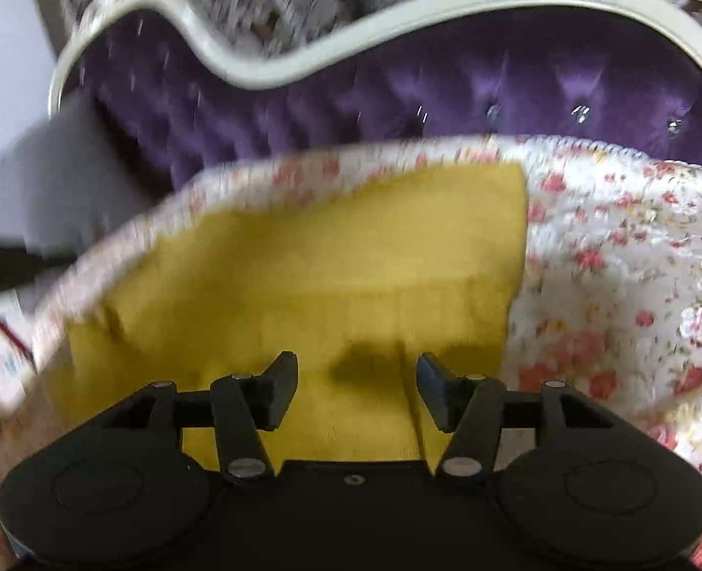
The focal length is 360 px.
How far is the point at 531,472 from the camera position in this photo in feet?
0.168

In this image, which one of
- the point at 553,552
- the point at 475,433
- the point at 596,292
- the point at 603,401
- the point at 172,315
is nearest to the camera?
the point at 553,552

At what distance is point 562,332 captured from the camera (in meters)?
0.172

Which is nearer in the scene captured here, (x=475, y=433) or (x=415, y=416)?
(x=475, y=433)

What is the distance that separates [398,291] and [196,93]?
61.9 centimetres

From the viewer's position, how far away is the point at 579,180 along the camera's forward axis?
0.258 metres

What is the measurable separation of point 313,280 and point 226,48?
555 mm

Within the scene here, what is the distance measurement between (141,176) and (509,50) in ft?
2.377

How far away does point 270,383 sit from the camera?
0.340 ft

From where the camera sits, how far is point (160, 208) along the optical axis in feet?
1.995

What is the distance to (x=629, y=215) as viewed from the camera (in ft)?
0.713

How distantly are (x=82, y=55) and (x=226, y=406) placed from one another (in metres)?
0.965

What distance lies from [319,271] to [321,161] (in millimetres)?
208

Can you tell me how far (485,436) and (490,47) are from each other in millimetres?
368

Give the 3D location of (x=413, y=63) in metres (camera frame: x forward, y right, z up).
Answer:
(0.350, 0.070, 0.247)

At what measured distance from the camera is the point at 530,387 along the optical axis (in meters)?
0.158

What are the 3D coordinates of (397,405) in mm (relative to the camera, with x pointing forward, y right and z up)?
(167, 22, -57)

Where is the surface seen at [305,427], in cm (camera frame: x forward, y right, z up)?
(17.3, -2.3, -7.1)

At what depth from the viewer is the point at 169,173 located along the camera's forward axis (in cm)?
71.6

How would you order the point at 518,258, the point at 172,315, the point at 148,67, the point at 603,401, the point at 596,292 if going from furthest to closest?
the point at 148,67, the point at 172,315, the point at 518,258, the point at 596,292, the point at 603,401

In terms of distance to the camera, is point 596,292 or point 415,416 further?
point 596,292

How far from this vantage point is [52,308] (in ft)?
1.552
